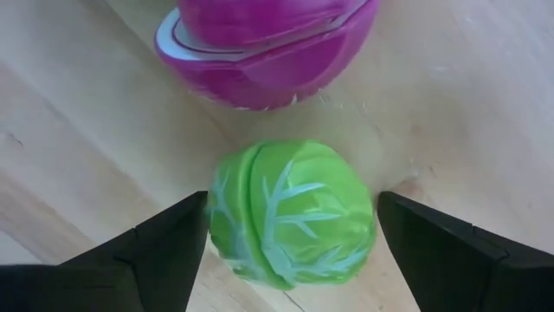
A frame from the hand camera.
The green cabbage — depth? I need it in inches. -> 3.0
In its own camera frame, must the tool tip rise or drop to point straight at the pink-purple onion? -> up
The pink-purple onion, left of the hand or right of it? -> left
